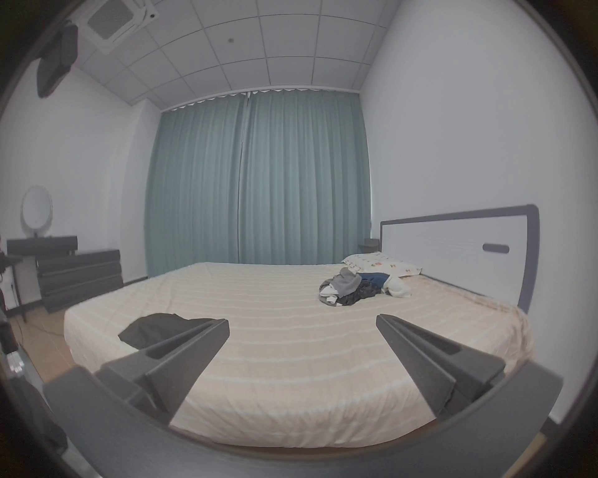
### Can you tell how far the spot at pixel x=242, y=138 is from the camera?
189.9 cm

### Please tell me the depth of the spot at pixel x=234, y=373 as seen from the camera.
30.3 cm

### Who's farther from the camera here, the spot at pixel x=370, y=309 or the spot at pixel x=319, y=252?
the spot at pixel x=319, y=252

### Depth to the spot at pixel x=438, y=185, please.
83.2 cm

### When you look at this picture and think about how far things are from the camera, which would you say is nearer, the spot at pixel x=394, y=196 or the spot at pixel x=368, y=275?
the spot at pixel x=368, y=275

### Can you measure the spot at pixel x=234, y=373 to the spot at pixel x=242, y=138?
240.4 cm

